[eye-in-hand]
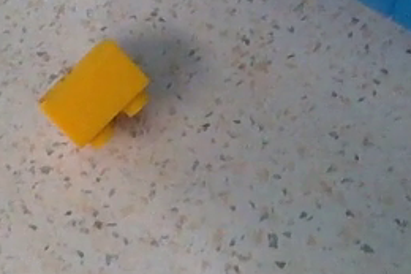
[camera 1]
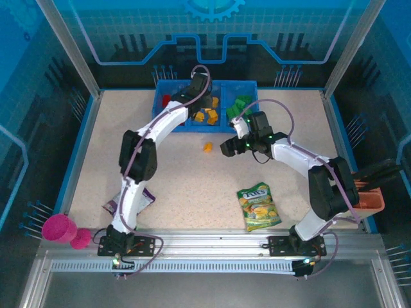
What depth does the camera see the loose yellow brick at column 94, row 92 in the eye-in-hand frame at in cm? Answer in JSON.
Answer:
{"result_cm": 20}
